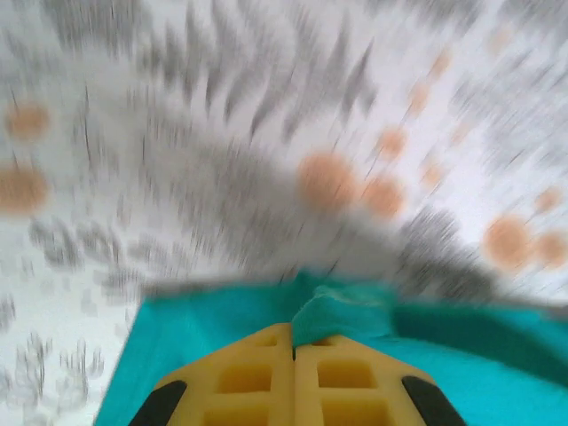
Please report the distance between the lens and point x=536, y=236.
~10.2in
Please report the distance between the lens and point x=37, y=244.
~7.2in
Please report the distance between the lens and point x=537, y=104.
~10.8in
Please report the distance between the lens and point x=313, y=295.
~8.3in
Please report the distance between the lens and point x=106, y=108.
~7.8in
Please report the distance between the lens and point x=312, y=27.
~9.3in
